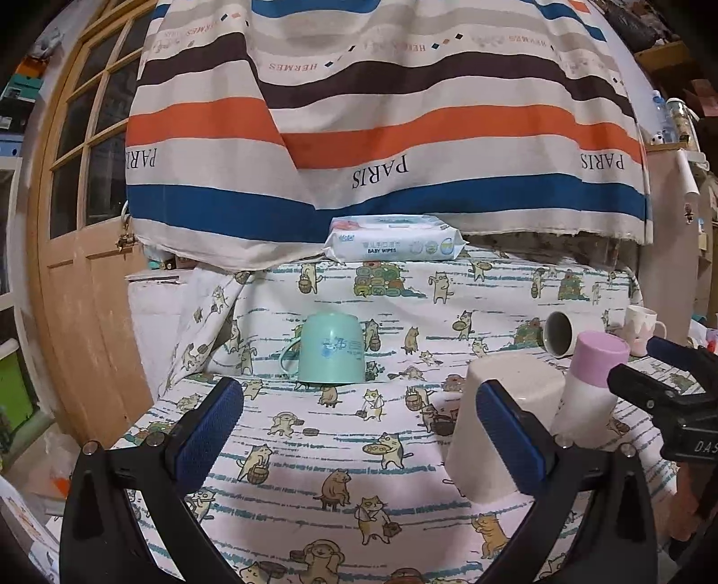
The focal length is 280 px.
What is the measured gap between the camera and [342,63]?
336 millimetres

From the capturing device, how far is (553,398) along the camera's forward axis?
0.14 meters

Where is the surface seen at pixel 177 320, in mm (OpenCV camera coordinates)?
(-299, 33, 386)

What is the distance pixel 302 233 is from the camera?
0.42m

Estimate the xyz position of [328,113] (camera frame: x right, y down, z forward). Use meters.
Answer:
(-0.046, -0.287, 0.354)

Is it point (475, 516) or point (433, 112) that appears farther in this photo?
point (433, 112)

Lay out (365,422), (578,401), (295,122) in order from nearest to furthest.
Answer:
(578,401)
(365,422)
(295,122)

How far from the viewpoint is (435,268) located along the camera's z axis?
40.3 centimetres

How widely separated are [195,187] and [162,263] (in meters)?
0.17

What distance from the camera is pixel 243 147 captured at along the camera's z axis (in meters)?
0.31

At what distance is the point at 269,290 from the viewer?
39.0cm

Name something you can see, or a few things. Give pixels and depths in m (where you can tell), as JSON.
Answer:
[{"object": "striped hanging cloth", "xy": [382, 135], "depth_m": 0.426}, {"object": "mint green mug", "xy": [331, 348], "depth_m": 0.330}, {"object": "wooden door", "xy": [76, 270]}, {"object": "cat-print cloth", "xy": [337, 449], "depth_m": 0.231}]

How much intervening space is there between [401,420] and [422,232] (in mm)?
262

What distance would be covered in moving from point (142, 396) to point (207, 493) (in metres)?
0.72

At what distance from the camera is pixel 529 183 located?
40.2 centimetres

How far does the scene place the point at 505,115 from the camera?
0.36m

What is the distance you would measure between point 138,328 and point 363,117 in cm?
54.4

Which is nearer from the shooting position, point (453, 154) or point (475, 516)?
point (475, 516)
